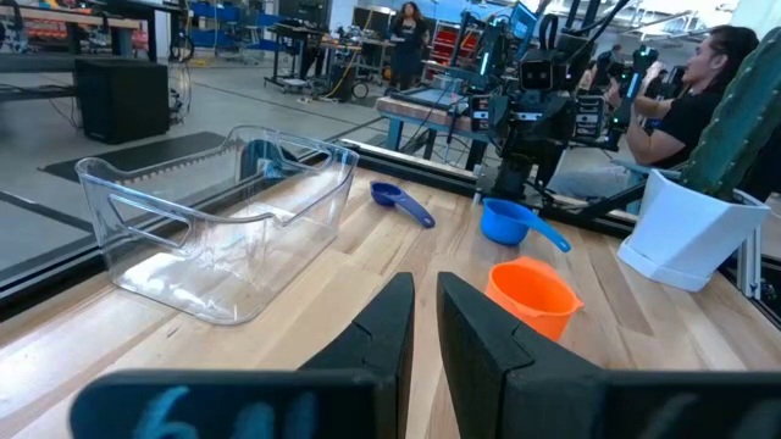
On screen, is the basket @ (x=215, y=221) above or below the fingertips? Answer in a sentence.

In the image, the basket @ (x=215, y=221) is above the fingertips.

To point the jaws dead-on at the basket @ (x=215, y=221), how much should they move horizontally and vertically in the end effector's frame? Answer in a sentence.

To center the basket @ (x=215, y=221) on the tool axis, the gripper moves 5.5 inches to the left and 1.6 inches down.

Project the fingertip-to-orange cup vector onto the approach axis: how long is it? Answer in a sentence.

The axial distance from the jaws to the orange cup is 10.7 inches.

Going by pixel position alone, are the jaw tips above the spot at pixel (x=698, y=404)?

Yes.

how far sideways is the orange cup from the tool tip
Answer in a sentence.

The sideways correction needed to align the end effector with the orange cup is 5.1 inches to the right.

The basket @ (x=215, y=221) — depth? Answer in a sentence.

The basket @ (x=215, y=221) has a depth from the camera of 11.3 inches.

